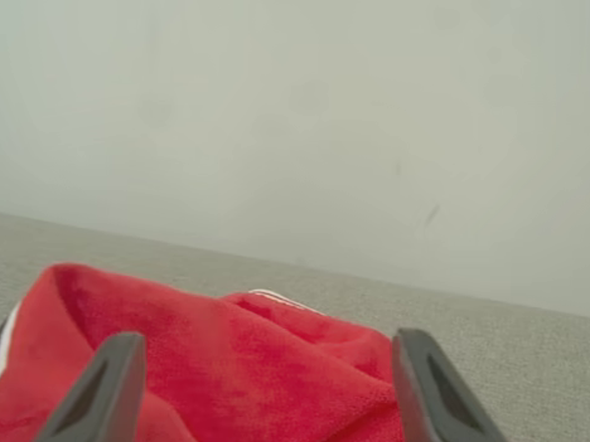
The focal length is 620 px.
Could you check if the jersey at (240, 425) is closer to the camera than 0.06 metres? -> no
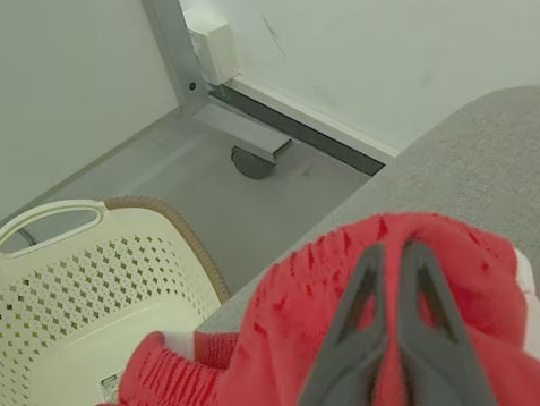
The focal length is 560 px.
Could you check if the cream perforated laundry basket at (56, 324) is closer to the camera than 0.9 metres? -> yes
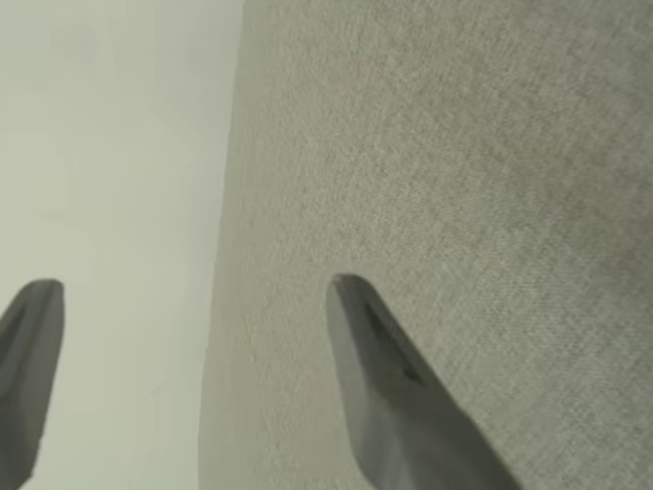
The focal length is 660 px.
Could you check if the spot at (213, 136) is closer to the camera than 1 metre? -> yes
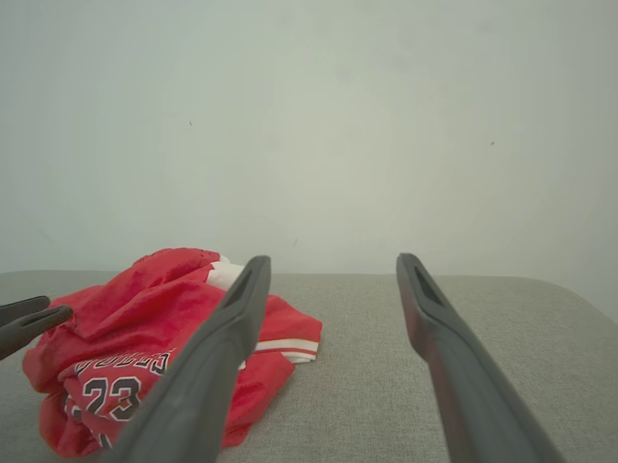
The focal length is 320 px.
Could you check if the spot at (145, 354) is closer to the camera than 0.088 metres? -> no
